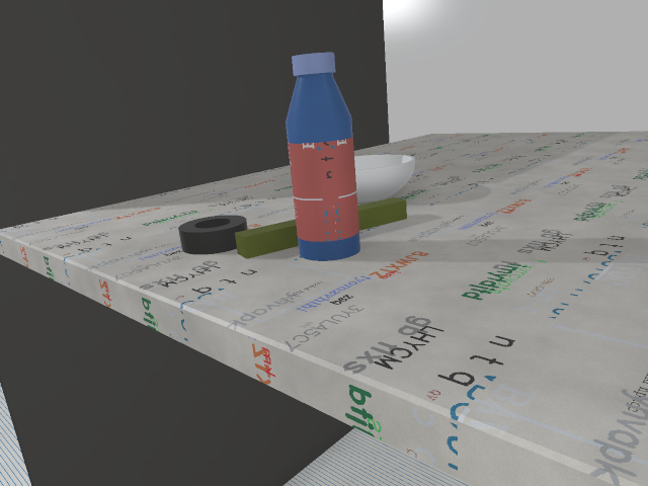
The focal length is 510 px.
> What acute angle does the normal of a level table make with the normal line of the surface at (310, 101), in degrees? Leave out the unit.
69
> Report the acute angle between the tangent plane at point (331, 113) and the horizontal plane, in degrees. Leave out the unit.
69
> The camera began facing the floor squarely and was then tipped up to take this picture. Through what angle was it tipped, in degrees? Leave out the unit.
73
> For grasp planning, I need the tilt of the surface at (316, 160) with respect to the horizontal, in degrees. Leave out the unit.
90
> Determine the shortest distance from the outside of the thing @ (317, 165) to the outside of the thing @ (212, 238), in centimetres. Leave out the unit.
6
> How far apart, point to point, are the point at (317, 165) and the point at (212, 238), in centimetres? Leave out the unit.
12
